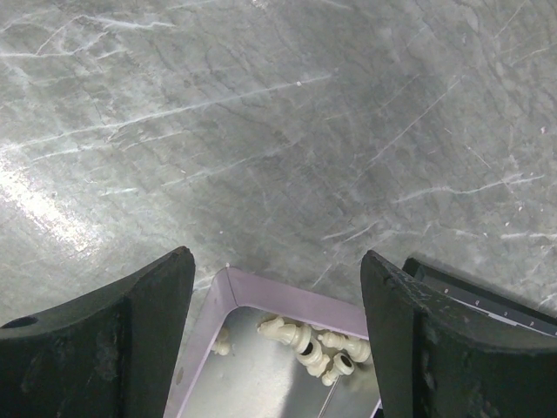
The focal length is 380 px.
[request] Need depth of pixel (192, 313) from the camera. (in cm)
[reply] About 23.6 cm
[request] Depth to pixel (384, 43), please. (in cm)
[reply] About 23.0 cm
[request] Please determine how far apart pixel (244, 35) and pixel (346, 139) are. (in cm)
[reply] About 8.6 cm
[request] What is the depth value of pixel (359, 136)? (in cm)
[reply] About 23.9 cm
[request] How far is pixel (359, 136) from pixel (175, 275)? (in cm)
[reply] About 15.7 cm
[request] Say whether pixel (346, 139) sits closer to the lens than pixel (175, 275) does.
[reply] No
[request] Is pixel (244, 35) out past 9 cm from the camera?
[reply] Yes
